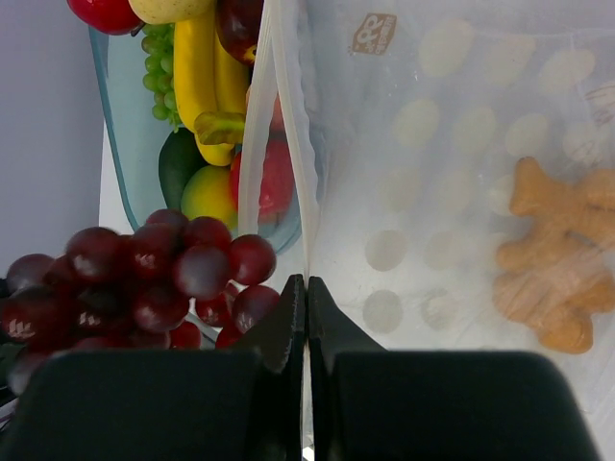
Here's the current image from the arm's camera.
- depth of the point at (331, 111) (m): 0.314
- distance camera to the point at (45, 87) (m): 0.513
- the point at (66, 236) distance from lens (m): 0.626
- the point at (45, 87) to the point at (307, 15) dist (m): 0.423
- range to the point at (307, 15) (m): 0.298
